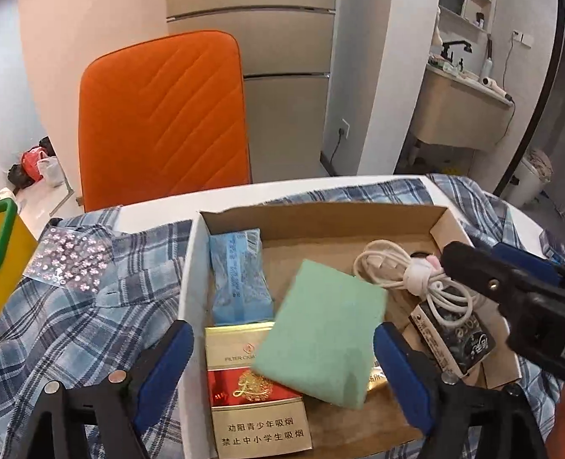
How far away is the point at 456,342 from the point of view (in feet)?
0.43

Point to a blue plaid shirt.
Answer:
[73, 318]

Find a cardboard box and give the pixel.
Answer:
[325,221]

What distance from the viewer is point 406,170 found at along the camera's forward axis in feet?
5.42

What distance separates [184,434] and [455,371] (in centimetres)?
16.8

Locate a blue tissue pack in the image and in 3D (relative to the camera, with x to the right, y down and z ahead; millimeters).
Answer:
(239, 276), at (-29, 31, 168)

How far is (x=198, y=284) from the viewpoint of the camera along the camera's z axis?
0.561 feet

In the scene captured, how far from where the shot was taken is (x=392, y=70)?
844 mm

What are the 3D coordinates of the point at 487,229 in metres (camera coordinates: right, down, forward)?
(0.273, -0.008, 0.263)

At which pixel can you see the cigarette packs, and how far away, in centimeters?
[253, 397], 12.5 centimeters

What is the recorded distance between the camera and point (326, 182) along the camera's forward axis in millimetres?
310

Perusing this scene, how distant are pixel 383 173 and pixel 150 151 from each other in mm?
1160

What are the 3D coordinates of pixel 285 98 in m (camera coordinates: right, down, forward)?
(0.011, -0.453, 0.807)

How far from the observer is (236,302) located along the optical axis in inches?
6.31

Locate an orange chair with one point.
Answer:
(161, 121)

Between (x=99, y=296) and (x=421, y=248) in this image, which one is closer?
(x=99, y=296)

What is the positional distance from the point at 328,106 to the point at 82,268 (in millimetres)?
1481

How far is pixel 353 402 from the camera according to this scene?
0.12 m

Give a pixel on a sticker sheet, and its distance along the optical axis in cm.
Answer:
(69,259), 18.6 cm

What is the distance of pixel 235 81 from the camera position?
14.07 inches

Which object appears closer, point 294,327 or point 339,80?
point 294,327

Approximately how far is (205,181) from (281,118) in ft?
1.75

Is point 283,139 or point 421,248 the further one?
point 283,139
